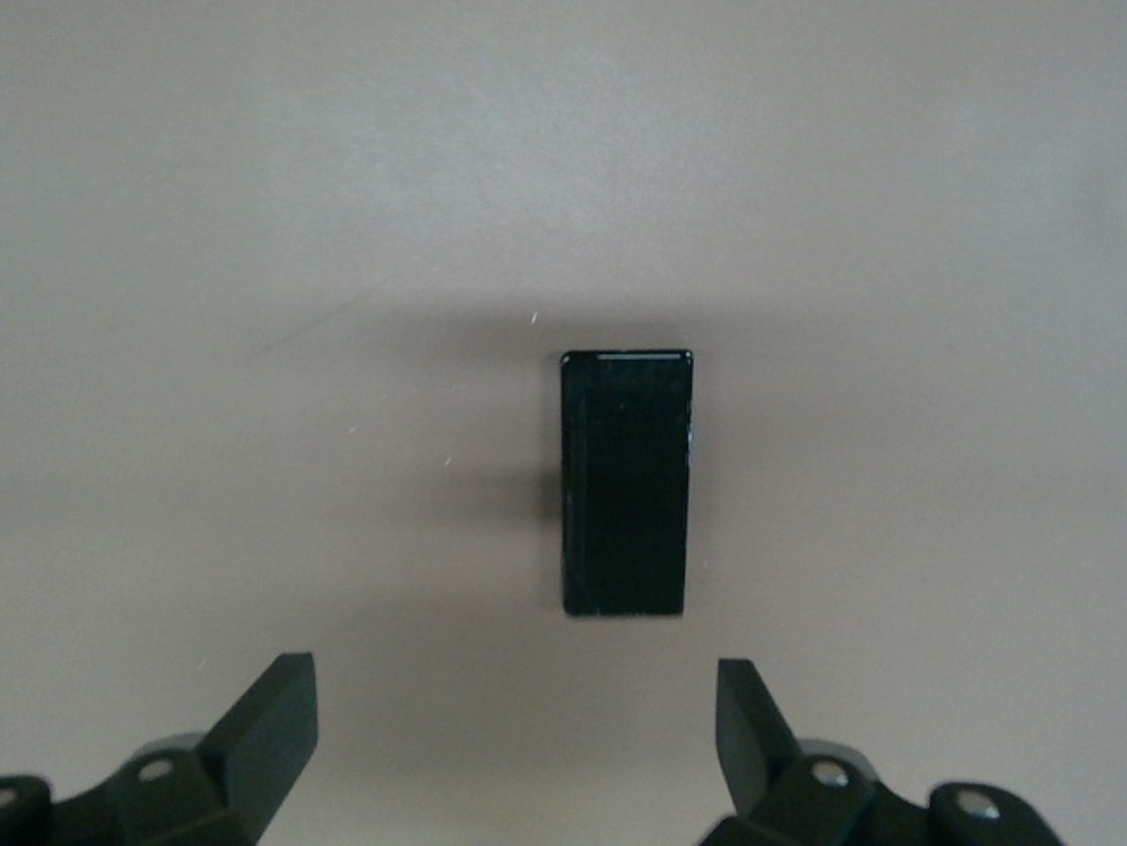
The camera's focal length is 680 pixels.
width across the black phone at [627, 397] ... 6.9 centimetres.
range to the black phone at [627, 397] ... 37.0 centimetres.
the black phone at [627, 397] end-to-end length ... 15.6 centimetres.
